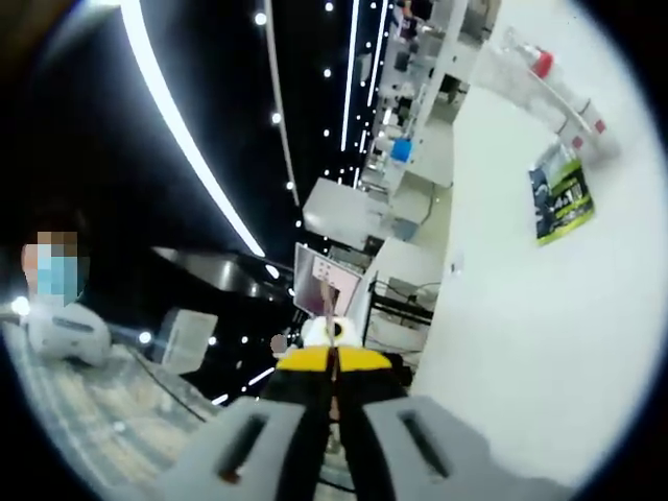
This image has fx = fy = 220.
how far is the point at (356,335) from the point at (280,247) in real life
Report lengths in centimeters. Answer in JSON. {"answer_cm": 480}
Which one is less deep in the scene, the point at (246,123) or the point at (280,247)? Answer in JSON. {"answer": "point at (246,123)"}
Can you tell how far the point at (333,251) is from the camera, in centimeters? Answer in JSON. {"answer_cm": 561}
